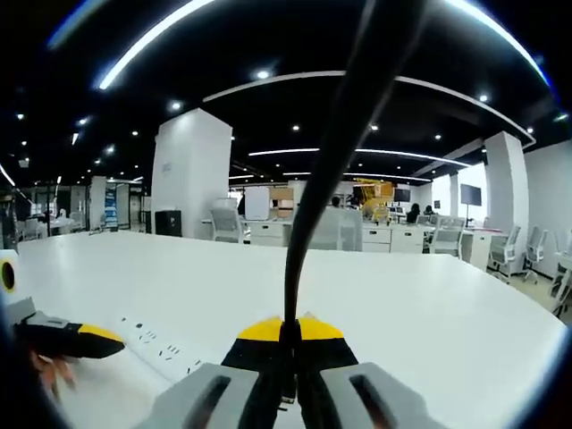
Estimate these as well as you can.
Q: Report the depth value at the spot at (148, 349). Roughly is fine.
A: 13 centimetres
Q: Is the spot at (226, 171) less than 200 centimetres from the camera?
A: no
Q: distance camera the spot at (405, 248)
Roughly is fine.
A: 175 centimetres
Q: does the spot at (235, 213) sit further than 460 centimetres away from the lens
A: no
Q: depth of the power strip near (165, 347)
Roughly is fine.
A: 14 centimetres
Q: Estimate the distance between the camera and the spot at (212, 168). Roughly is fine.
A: 285 centimetres
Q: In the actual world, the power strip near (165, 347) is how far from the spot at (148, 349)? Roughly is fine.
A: 2 centimetres
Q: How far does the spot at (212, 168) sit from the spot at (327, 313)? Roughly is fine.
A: 312 centimetres
